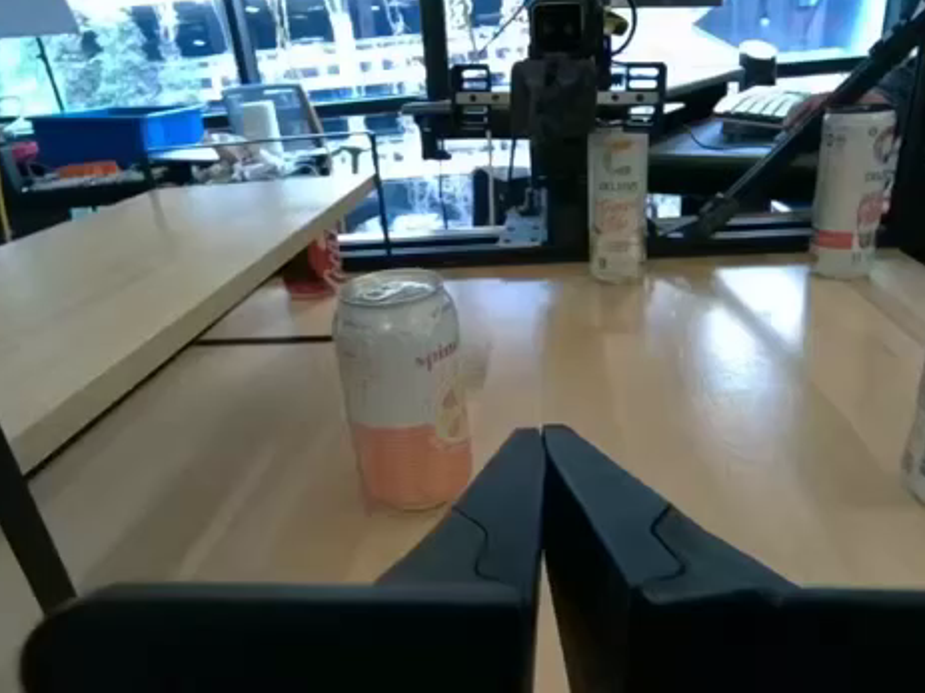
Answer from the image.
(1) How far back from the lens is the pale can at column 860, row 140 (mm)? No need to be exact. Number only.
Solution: 566
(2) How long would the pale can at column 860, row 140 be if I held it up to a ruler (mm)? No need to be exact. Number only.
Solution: 158
